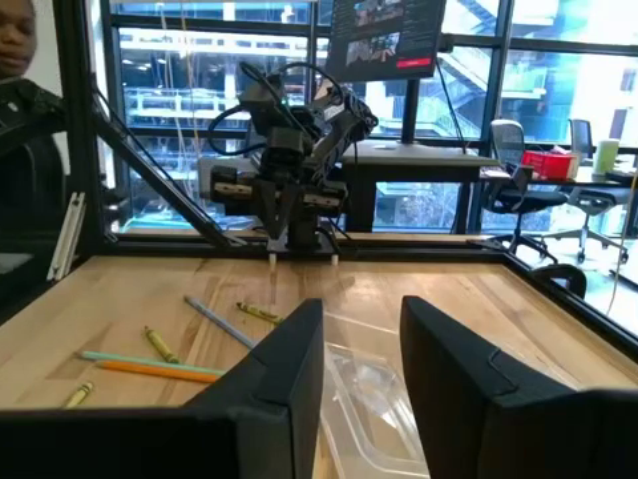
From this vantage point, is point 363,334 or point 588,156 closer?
point 363,334

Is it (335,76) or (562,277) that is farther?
(335,76)

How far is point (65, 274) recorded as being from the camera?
0.648 metres

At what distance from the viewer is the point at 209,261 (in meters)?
0.732

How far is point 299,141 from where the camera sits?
566 millimetres

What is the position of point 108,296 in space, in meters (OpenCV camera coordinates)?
(-0.285, 0.076, 0.583)

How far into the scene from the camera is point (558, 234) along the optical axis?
11.017 ft

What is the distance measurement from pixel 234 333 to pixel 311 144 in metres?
0.268

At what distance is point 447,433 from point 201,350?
43.1 centimetres

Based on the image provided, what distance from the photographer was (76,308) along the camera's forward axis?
0.548 m

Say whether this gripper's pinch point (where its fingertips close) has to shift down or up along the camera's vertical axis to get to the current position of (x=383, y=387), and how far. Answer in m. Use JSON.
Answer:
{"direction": "down", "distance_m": 0.125}

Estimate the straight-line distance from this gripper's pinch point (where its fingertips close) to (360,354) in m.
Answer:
0.388

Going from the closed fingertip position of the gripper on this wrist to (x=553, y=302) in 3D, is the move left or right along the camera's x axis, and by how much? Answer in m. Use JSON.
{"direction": "right", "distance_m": 0.335}

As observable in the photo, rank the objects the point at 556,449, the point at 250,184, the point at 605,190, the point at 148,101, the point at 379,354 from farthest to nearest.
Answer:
the point at 148,101 > the point at 605,190 > the point at 250,184 > the point at 379,354 > the point at 556,449

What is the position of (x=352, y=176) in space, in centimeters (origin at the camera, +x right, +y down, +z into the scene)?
(8.3, -15.5, 107.4)

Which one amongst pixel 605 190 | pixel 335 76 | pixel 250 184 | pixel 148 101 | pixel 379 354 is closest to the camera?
pixel 379 354

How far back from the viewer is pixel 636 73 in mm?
3254

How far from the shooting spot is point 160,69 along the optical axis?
10.114 ft

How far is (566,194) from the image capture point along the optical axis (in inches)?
103.94

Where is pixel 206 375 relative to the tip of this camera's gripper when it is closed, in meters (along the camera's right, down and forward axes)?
(-0.119, 0.113, 0.311)

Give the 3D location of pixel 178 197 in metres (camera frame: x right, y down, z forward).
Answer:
(-0.228, -0.068, 0.705)

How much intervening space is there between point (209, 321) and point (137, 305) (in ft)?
0.349

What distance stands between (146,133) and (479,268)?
303.4 centimetres

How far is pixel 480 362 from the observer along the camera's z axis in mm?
69

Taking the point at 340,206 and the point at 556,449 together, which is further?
the point at 340,206

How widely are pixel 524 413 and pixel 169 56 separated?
3448mm

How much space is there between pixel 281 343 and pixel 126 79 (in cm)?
351.1
